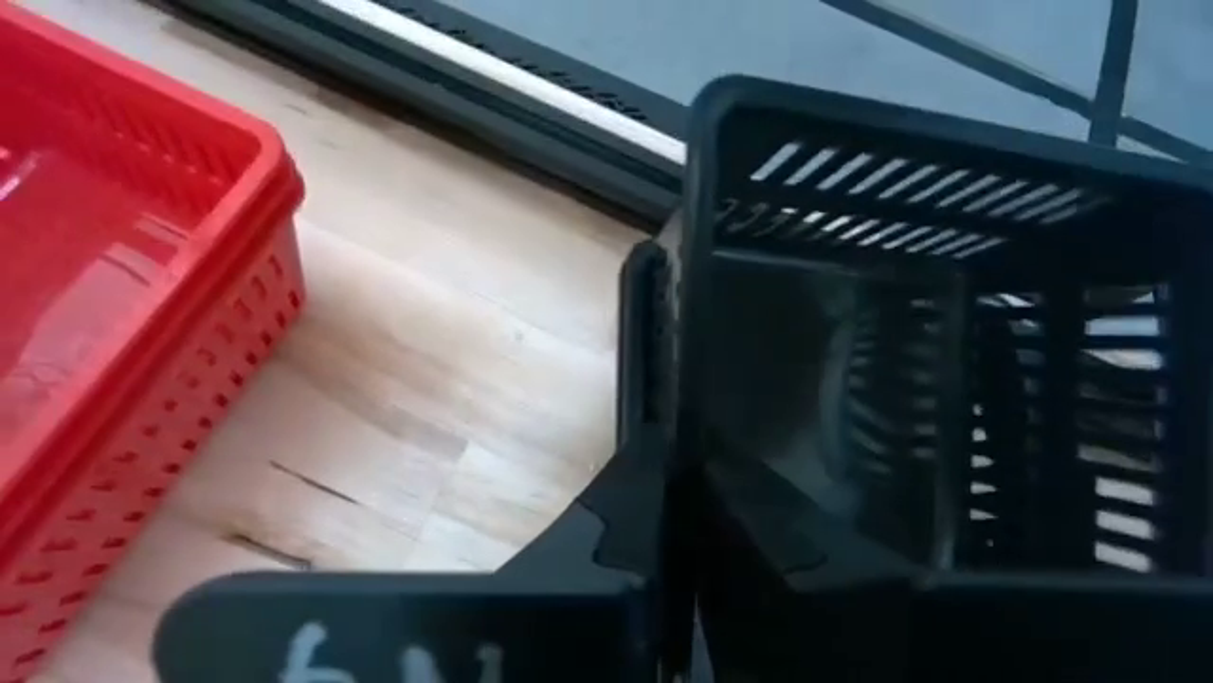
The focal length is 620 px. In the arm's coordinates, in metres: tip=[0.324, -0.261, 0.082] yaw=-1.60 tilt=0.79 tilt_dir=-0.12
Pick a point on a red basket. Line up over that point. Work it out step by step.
Red basket: at (154, 186)
Spot straight below the gripper: (675, 454)
Offset right in the image ≈ -0.143 m
Offset up in the image ≈ 0.088 m
Image right, in the arm's axes = (cos(yaw), sin(yaw)) = (cos(-1.60), sin(-1.60)) = (-0.029, -1.000)
Image up, in the arm's axes = (-sin(yaw), cos(yaw)) = (1.000, -0.029)
Move = offset right × image right + offset up × image up = -0.143 × (-0.029, -1.000) + 0.088 × (1.000, -0.029) = (0.092, 0.140) m
New position = tip + move = (0.324, -0.261) + (0.092, 0.140) = (0.416, -0.121) m
Distance to move = √(0.092² + 0.140²) = 0.168 m
Lined up already (within 0.02 m)? 0.168 ≥ 0.02, so no
